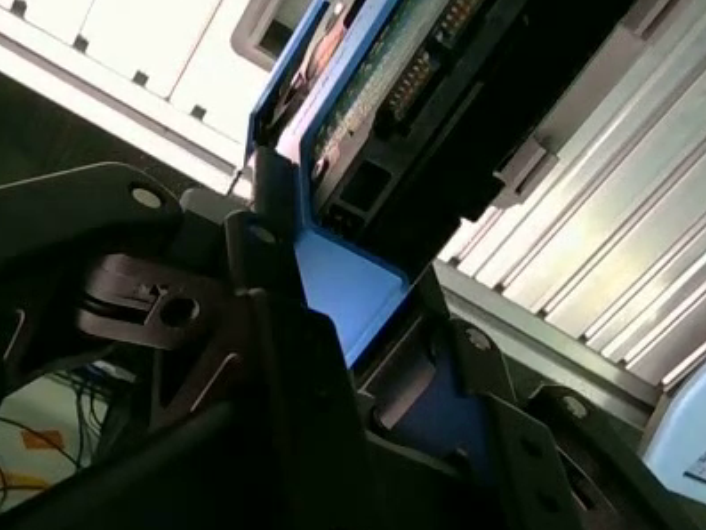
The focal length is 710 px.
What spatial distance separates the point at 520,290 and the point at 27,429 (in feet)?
4.12

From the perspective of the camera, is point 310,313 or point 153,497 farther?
point 310,313

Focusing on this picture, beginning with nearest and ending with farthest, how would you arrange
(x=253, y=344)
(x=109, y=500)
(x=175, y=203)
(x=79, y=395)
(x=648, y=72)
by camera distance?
(x=109, y=500) < (x=253, y=344) < (x=175, y=203) < (x=648, y=72) < (x=79, y=395)

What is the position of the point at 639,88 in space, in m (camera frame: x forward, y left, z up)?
(0.441, -0.169, 0.105)

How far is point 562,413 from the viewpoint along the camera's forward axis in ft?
0.40

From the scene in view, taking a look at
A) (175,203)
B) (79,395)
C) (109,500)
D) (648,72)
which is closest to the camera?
(109,500)

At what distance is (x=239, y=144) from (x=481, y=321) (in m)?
0.21

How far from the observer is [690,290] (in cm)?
51.5

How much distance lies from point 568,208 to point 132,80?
28.9cm

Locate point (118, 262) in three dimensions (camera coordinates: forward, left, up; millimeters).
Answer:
(100, 34, 0)

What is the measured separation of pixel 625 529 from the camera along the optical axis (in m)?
0.11

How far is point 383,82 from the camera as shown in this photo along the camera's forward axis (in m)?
0.13

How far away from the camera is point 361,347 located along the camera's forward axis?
140mm

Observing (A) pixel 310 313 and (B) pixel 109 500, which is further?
(A) pixel 310 313

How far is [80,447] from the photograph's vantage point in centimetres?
141.1

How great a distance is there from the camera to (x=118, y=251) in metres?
0.10

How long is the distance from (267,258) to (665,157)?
0.41m

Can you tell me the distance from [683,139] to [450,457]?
0.42 m

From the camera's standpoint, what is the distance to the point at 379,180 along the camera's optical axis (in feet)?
0.42

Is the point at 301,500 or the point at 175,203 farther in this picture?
the point at 175,203

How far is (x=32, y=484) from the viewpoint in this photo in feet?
4.87

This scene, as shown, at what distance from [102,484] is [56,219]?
41mm

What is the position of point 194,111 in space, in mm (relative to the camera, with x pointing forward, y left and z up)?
(431, 99, 96)
